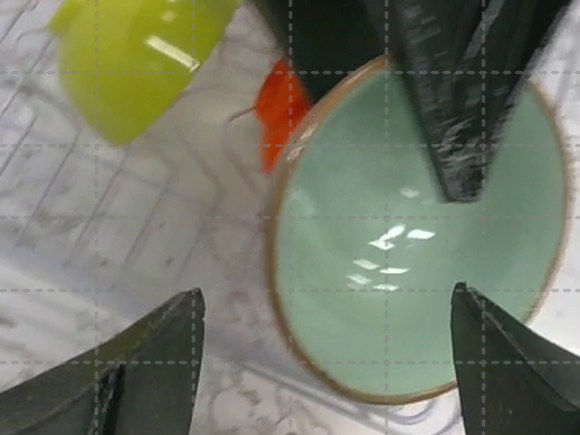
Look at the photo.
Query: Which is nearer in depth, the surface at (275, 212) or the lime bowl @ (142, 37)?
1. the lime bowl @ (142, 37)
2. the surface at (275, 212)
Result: 2
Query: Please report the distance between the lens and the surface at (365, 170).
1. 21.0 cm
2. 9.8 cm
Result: 1
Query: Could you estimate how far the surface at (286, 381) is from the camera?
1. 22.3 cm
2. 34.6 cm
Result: 2
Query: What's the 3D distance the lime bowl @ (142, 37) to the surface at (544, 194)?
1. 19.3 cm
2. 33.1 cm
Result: 1
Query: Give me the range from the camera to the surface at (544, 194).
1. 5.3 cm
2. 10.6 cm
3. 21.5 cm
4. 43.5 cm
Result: 3
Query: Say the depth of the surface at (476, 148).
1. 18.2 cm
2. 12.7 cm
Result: 1
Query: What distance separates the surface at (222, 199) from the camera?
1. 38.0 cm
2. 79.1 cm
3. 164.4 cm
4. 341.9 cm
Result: 1
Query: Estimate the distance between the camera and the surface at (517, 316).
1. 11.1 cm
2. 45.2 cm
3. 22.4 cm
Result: 3
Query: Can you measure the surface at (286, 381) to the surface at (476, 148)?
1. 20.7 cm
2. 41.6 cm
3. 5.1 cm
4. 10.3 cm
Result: 1
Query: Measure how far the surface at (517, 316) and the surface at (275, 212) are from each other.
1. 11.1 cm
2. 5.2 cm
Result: 1
